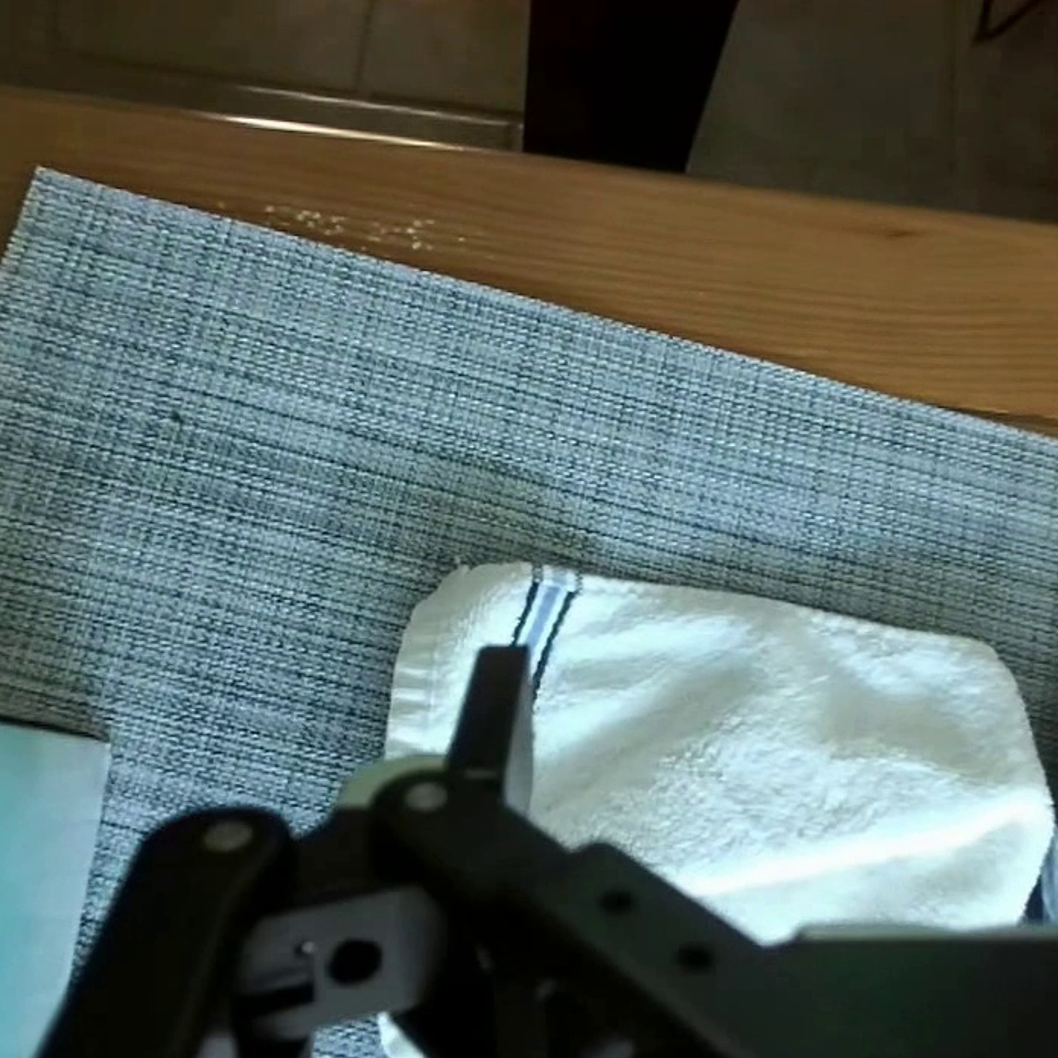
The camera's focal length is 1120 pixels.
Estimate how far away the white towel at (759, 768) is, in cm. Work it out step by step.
Real size ~ 21.2 cm
Endpoints: (391, 697), (1053, 826)
Size in the image = sqrt((1053 - 391)**2 + (826 - 697)**2) = 674 px
Depth = focal length * real size / size in the image = 1120 * 21.2 / 674 = 35.2 cm
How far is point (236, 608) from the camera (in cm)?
36.9
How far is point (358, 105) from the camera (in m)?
1.171
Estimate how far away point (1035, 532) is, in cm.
40.7
